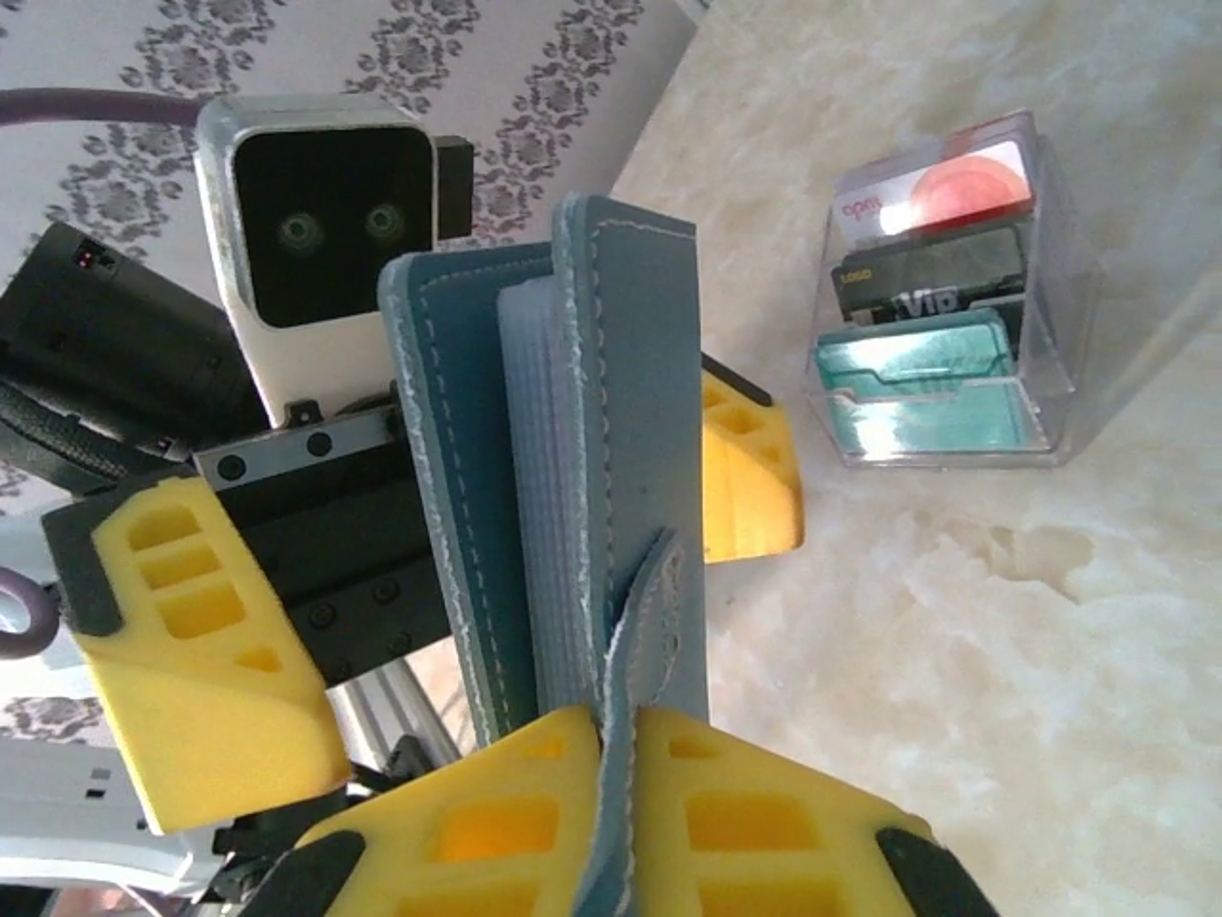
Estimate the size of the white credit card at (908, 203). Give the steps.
Physical size ≈ 8.1 cm
Edges: (839, 225), (1023, 168)
Size in pixels = √((1023 − 839)² + (225 − 168)²) = 193 px
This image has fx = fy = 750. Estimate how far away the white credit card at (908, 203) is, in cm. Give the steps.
Depth = focal length × physical size / size in pixels = 750 × 8.1 / 193 = 31.5 cm
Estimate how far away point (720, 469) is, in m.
0.174
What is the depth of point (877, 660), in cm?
32.5
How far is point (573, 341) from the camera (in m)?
0.086
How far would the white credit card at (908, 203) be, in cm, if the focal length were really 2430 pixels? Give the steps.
Depth = focal length × physical size / size in pixels = 2430 × 8.1 / 193 = 102.0 cm
